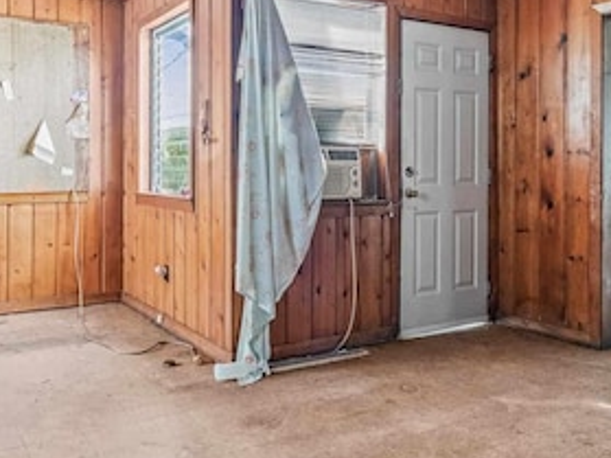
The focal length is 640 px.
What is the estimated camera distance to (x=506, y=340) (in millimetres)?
4343

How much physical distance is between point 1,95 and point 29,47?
1.43 feet

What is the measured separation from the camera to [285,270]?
11.6ft

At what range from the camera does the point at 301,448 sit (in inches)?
104

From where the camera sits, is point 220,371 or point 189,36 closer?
point 220,371

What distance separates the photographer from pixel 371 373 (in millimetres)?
3605

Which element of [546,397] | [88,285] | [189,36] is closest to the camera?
[546,397]

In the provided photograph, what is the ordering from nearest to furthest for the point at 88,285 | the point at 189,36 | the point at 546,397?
the point at 546,397
the point at 189,36
the point at 88,285

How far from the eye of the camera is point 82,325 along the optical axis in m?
4.46

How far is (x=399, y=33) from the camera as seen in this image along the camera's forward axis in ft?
13.6

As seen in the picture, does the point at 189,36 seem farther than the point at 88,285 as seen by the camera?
No

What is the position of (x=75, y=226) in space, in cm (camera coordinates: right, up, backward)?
(-184, 3, -500)

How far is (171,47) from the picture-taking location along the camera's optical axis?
450cm

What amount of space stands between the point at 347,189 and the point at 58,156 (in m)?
2.42

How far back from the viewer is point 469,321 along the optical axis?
4676mm

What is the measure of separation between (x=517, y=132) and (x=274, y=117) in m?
2.05

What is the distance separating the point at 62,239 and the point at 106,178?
0.60 m

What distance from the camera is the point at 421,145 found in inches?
170

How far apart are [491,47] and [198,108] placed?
2.21 metres

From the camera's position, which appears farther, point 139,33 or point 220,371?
point 139,33

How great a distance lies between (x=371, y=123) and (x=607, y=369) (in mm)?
1924

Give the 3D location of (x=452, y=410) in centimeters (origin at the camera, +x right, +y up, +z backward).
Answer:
(65, -81, -310)

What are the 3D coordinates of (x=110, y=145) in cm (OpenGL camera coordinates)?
(-160, 69, -508)
